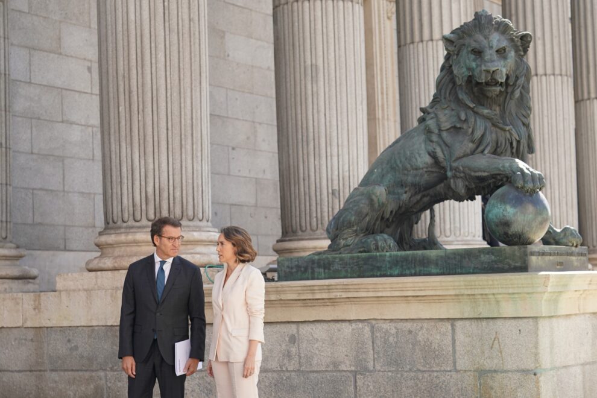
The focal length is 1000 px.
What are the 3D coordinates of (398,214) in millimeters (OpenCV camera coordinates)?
(1063, 163, 10625)

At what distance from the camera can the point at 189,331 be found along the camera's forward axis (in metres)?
9.69

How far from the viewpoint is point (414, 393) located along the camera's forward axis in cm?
911

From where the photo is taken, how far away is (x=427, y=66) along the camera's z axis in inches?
680

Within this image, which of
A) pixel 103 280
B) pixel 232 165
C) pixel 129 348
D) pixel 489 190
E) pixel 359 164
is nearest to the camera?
pixel 129 348

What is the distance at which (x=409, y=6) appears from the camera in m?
17.5

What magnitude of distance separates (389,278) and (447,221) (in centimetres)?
755

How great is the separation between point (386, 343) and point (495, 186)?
1.96 m

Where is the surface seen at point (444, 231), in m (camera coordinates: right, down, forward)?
(2.40, 0.53, 16.55)

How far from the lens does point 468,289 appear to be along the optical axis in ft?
29.0

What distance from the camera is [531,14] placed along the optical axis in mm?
20453

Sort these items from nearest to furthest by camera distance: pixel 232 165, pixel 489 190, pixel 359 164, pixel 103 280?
pixel 489 190, pixel 103 280, pixel 359 164, pixel 232 165

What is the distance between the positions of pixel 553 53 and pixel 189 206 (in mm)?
11230

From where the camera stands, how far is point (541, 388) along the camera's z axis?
8523mm

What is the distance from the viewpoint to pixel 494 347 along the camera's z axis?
877 cm

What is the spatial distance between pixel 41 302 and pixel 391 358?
16.3ft

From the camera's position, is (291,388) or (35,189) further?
(35,189)

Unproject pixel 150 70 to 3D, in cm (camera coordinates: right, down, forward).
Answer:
(-180, -156, 1222)

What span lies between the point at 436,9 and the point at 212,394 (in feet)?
30.0

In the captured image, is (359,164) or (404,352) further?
(359,164)

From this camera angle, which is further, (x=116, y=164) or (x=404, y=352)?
(x=116, y=164)

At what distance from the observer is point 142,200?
12156 millimetres

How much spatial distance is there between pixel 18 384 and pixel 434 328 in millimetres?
5857
